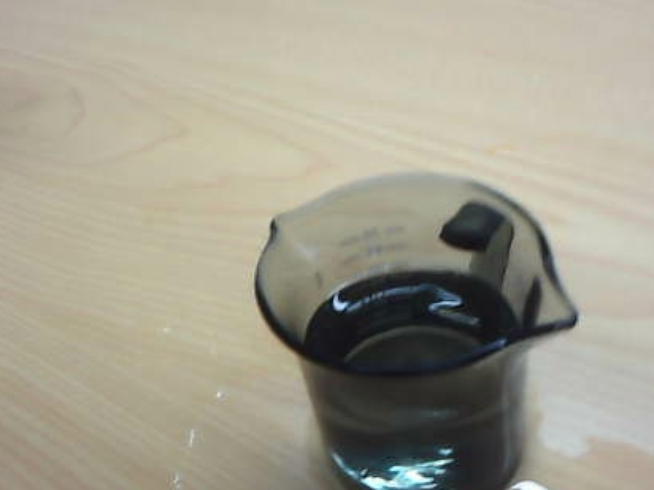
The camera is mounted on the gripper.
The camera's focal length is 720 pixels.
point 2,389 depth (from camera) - 22 cm.
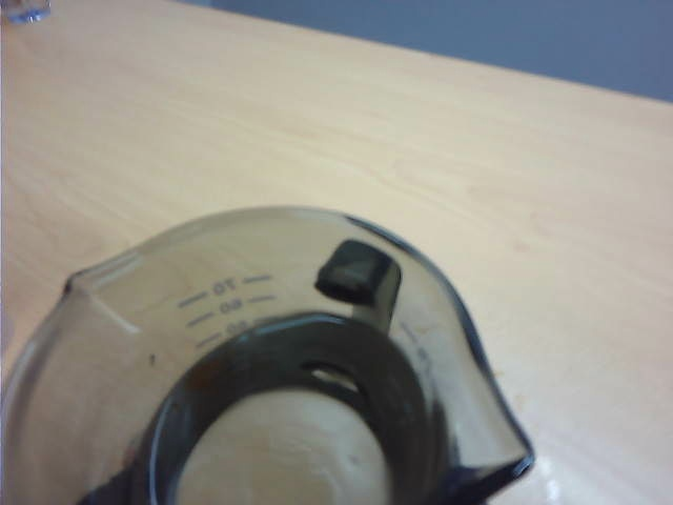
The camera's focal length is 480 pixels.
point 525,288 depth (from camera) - 29 cm.
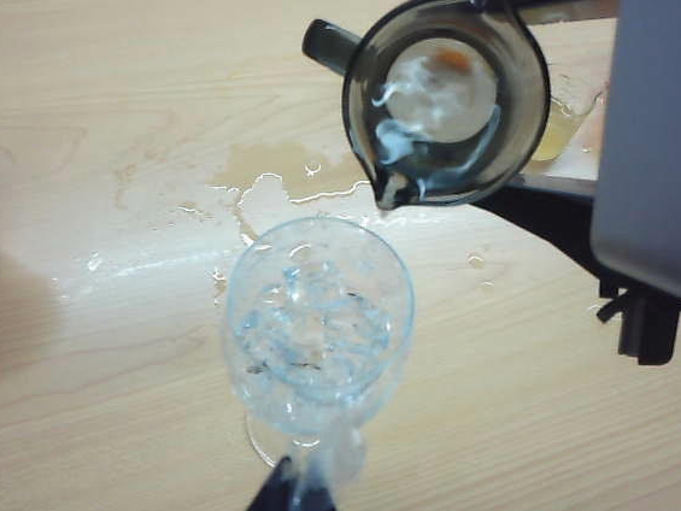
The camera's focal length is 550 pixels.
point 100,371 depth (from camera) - 37 cm.
